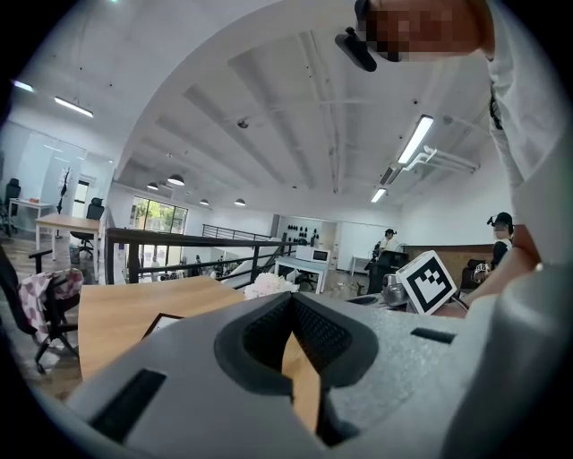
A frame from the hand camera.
Input: How far from the camera would you say the surface at <366, 230> is, in m?
Output: Approximately 5.29 m
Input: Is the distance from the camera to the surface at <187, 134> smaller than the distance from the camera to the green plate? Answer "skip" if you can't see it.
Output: skip
Input: Give the pixel coordinates of the flowers. Answer "skip" if you can't see it.
Output: <266, 285>
Input: Estimate the distance between the camera and the surface at <291, 276>. Report lengths in m.
Output: Approximately 3.09 m
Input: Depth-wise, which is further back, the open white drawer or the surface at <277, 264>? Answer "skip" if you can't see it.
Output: skip
